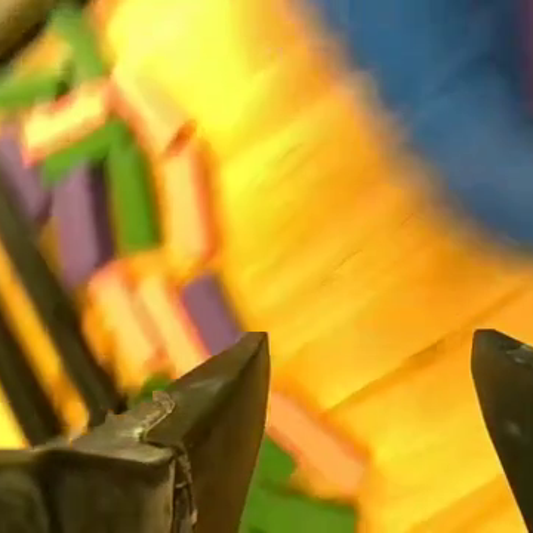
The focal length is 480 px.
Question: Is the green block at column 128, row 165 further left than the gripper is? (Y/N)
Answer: Y

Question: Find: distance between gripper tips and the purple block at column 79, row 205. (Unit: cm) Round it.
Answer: 31

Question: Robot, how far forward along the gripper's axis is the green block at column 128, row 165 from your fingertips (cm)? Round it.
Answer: 25

